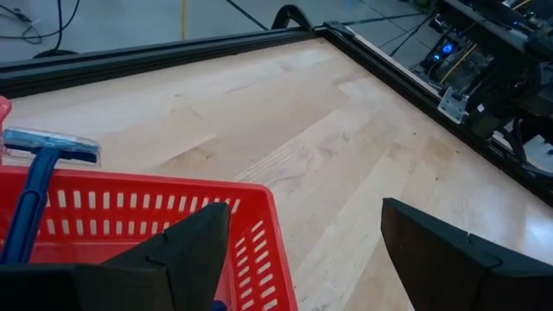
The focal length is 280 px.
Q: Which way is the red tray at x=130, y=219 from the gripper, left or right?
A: It's left for the red tray at x=130, y=219.
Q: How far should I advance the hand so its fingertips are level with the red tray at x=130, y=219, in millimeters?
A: That'd be 53 millimeters.
